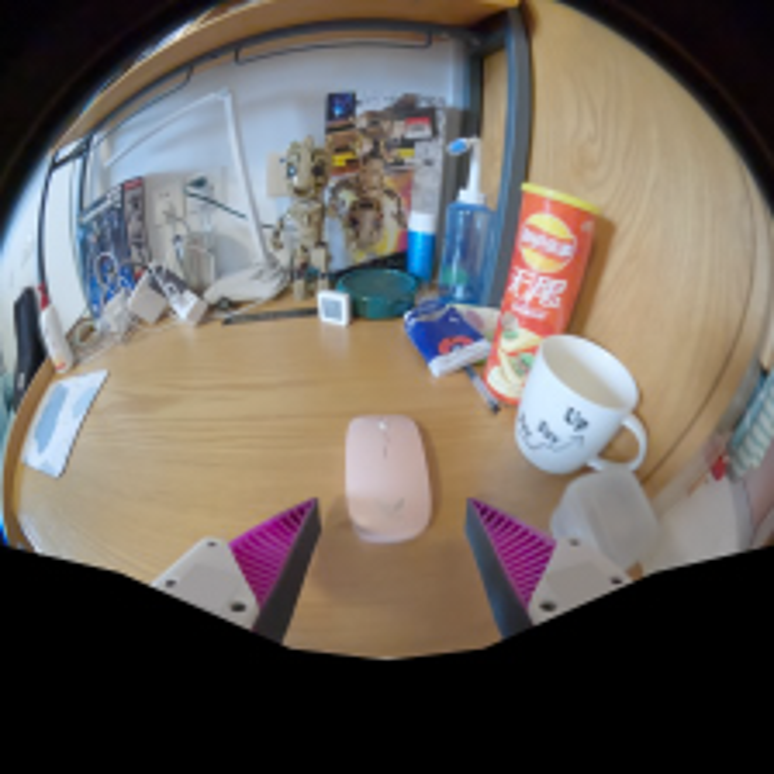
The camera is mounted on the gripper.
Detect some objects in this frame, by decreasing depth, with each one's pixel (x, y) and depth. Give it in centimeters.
- white desk lamp: [267, 278], 47.9 cm
- gold robot figurine: [364, 222], 45.2 cm
- translucent plastic container: [198, 271], 44.9 cm
- green round bowl: [374, 291], 42.4 cm
- blue cylindrical bottle: [419, 226], 42.4 cm
- small white square device: [333, 305], 39.2 cm
- white charger adapter: [146, 302], 39.0 cm
- blue cylindrical bottle: [468, 240], 37.8 cm
- blue tissue pack: [447, 343], 33.5 cm
- gold robot figurine: [305, 160], 30.8 cm
- pink computer mouse: [388, 495], 19.9 cm
- red chip canister: [554, 236], 18.2 cm
- white mug: [575, 395], 17.7 cm
- translucent plastic container: [609, 509], 15.9 cm

